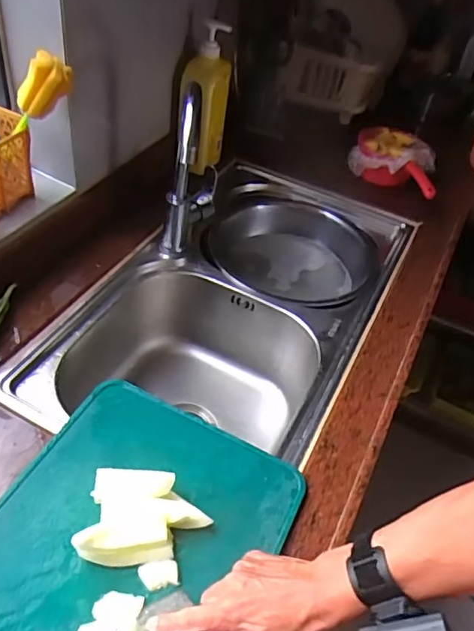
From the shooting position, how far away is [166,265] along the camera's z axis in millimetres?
948

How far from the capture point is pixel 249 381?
1.023 metres

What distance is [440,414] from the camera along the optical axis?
1.692 meters

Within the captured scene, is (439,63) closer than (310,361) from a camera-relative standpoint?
No

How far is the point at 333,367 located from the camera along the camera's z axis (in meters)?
0.838

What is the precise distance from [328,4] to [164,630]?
4.548 ft

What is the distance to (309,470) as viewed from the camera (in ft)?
2.241

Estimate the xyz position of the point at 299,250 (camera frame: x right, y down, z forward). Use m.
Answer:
(0.130, -0.138, 1.150)

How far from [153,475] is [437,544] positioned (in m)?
0.307

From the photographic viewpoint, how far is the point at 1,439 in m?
0.646

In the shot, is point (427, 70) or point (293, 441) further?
point (427, 70)

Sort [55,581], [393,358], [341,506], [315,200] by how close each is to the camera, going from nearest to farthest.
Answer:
[55,581] < [341,506] < [393,358] < [315,200]

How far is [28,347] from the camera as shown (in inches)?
29.88

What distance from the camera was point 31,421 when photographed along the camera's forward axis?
2.256 feet

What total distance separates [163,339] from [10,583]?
0.554 m

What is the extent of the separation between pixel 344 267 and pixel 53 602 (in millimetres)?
818

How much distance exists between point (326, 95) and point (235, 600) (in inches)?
46.66

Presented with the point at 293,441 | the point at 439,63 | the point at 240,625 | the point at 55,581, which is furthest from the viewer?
the point at 439,63

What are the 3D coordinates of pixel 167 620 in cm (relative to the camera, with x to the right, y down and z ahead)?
(-6.5, 28.3, 49.7)

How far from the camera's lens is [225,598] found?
477mm

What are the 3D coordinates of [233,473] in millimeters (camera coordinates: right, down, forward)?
(-5, 191, 651)

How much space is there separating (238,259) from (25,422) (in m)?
0.594

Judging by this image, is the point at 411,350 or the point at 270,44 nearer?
the point at 411,350
